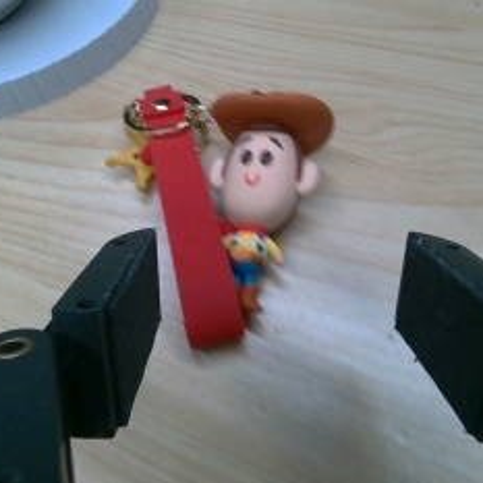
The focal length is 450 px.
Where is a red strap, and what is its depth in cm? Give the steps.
Location: (208, 287)
Opposite edges: (165, 222), (212, 210)
Size in pixels = √((212 - 165)² + (222 - 210)²) = 49 px
Actual size ≈ 1.5 cm
Distance from the camera = focal length · actual size / size in pixels = 450 · 1.5 / 49 = 13.8 cm
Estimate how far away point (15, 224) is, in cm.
16.1
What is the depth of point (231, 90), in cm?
19.2
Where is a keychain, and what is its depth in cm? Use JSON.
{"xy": [276, 125], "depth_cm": 14.4}
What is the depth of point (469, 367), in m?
0.076
